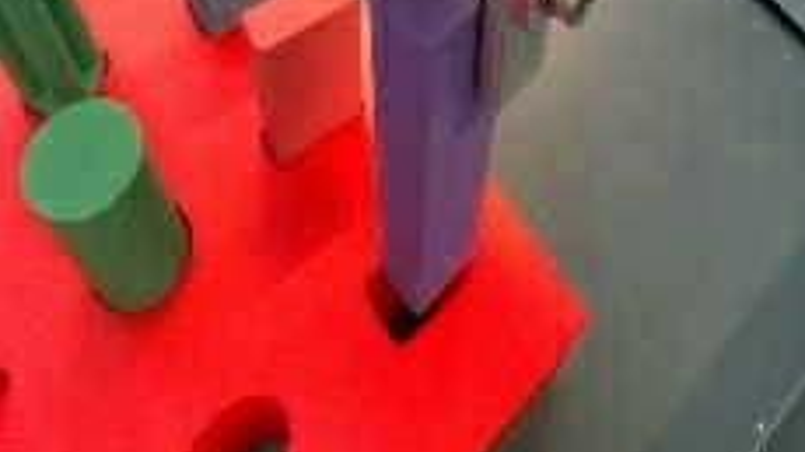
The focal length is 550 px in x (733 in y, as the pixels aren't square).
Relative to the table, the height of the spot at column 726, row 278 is 0.0 cm.
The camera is 24.0 cm above the table.
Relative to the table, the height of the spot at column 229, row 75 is 5.0 cm.
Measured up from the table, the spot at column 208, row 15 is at 6.1 cm.
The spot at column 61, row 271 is 5.0 cm above the table.
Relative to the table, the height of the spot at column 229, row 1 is 6.2 cm.
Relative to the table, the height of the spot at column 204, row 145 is 5.0 cm.
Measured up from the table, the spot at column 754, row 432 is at 0.0 cm.
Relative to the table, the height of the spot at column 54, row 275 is 4.9 cm.
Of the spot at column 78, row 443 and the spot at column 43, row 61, the spot at column 43, row 61 is higher.
